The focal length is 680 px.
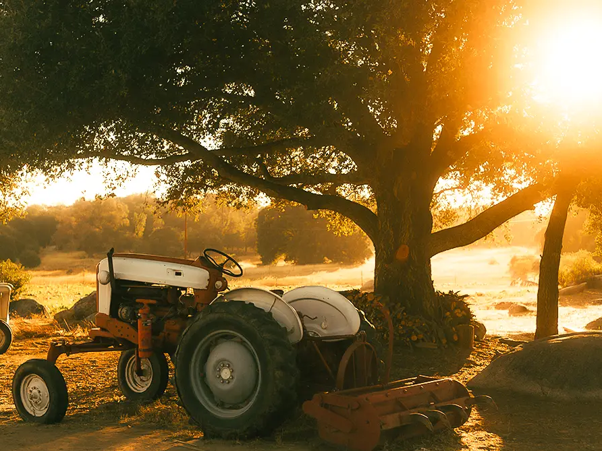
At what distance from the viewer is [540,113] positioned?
10934 mm

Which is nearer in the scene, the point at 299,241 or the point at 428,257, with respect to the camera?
the point at 428,257

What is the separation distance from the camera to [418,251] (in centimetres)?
1421

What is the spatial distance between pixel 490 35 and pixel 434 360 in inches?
228

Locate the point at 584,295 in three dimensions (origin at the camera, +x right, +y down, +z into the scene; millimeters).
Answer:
(12995, 3214, 31222)

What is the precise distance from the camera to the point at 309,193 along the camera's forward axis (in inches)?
585

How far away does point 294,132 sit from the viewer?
15.2m

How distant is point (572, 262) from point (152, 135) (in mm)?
32663

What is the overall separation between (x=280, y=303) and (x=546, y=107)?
6.35 metres

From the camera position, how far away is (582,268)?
118 feet

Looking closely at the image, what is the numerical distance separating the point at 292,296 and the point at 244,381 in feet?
4.71

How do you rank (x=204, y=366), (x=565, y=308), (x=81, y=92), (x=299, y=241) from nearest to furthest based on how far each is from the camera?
1. (x=204, y=366)
2. (x=81, y=92)
3. (x=565, y=308)
4. (x=299, y=241)

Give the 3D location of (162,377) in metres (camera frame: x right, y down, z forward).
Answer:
(-1.79, 1.97, 8.79)

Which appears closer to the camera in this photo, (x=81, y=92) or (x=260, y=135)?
(x=81, y=92)

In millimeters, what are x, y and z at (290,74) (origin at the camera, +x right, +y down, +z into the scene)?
(-187, -2705, 12203)

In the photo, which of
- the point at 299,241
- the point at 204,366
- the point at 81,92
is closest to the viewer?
the point at 204,366

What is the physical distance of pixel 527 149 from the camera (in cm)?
1148

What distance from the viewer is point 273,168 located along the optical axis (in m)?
17.6

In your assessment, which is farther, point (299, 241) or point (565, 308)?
point (299, 241)

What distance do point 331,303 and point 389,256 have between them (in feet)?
22.1

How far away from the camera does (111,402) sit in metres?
8.78

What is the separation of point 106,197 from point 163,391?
27.0ft

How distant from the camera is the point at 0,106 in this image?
37.2 feet
